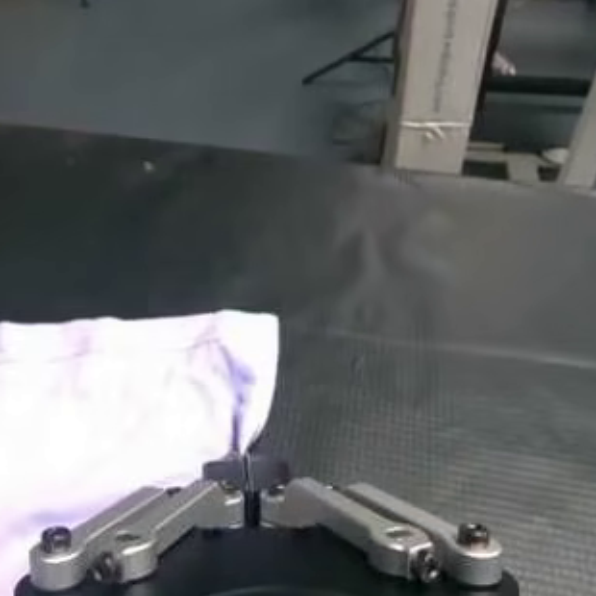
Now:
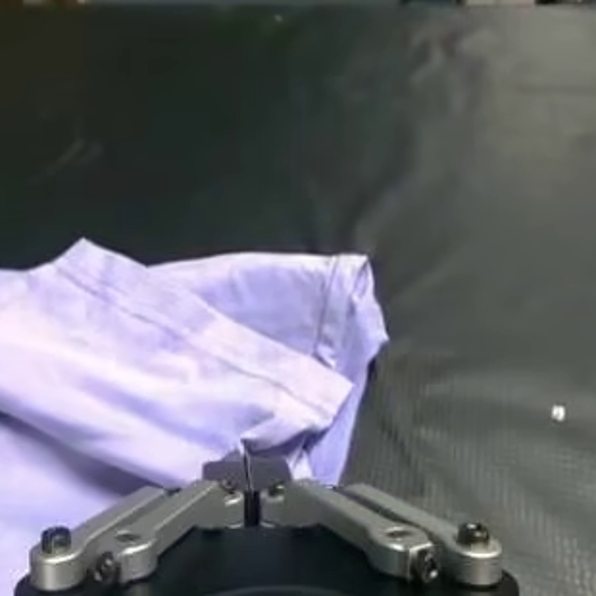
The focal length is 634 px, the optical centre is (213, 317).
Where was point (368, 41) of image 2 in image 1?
[271, 226]
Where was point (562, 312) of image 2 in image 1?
out of view
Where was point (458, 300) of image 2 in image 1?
out of view
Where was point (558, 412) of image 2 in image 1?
out of view
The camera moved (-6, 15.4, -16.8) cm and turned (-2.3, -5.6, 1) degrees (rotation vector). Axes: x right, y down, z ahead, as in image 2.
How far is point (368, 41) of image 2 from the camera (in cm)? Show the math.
Match in image 1: (271, 226)
Lens distortion: small
With the camera's turn undone = (271, 226) rotated by (2.3, 5.6, -1) degrees = (333, 197)
Shift in y = 197 - 41 = 156 px
Pixels from centre = 197 - 317 = -120 px
Depth = (focal length · move down - pixels from centre · move ahead) / shift = (634 · 15.4 - (-120) · (-16.8)) / 156 = (9763.6 - 2016) / 156 = 7747.6 / 156 = 49.7 cm
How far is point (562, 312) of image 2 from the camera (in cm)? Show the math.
Match in image 1: out of view, so can't triangulate
Estimated depth ≈ 28.7 cm
